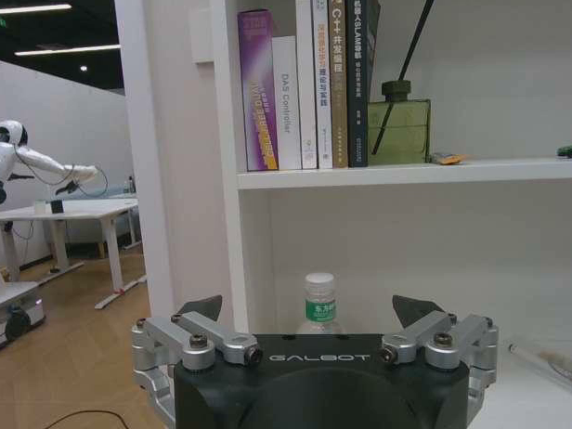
Q1. distance from camera to the green diffuser bottle near (396, 131)?
[A] 35.1 centimetres
[B] 52.3 centimetres
A1. [B] 52.3 centimetres

Q2. How far away does pixel (364, 243) sit from the point where this was shot?
[A] 118.8 centimetres
[B] 68.2 centimetres
A2. [B] 68.2 centimetres

Q3. Pixel (558, 258) and pixel (249, 320): which of them is farther from the lens?
[A] pixel (249, 320)
[B] pixel (558, 258)
A3. [B] pixel (558, 258)

